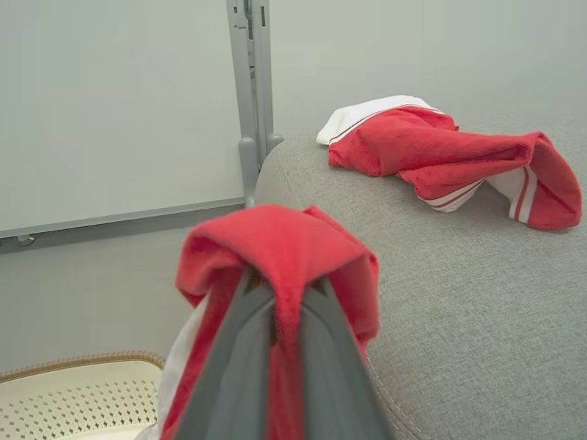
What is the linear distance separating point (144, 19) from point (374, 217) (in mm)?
592

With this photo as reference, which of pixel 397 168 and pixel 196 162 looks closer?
pixel 397 168

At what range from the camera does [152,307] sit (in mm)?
715

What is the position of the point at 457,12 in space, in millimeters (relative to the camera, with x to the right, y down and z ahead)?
(353, -447, 774)

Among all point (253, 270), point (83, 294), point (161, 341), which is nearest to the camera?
point (253, 270)

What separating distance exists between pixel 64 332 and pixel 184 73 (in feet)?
1.85

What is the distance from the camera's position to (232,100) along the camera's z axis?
2.519 ft

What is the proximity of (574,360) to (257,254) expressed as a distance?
0.25m

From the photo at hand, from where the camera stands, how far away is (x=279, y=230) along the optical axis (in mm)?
96

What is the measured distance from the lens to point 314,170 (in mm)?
460

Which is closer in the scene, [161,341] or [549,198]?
[549,198]

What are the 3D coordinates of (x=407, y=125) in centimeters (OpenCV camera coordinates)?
(11.1, -9.3, 35.7)

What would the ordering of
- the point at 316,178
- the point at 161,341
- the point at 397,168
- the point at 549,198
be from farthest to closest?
the point at 161,341 → the point at 316,178 → the point at 397,168 → the point at 549,198

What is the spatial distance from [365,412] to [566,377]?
0.24 meters

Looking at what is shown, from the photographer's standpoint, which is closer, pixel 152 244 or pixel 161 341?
pixel 161 341

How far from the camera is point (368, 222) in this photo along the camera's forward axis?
14.07 inches

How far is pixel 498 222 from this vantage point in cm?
33.3

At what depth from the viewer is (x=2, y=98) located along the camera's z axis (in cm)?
65.1

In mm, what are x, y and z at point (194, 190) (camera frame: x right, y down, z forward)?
(-243, -71, 866)

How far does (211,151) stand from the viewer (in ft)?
2.69

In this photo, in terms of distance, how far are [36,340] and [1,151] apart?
0.40 m

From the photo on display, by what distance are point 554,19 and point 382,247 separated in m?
0.88

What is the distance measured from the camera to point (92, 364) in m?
0.45
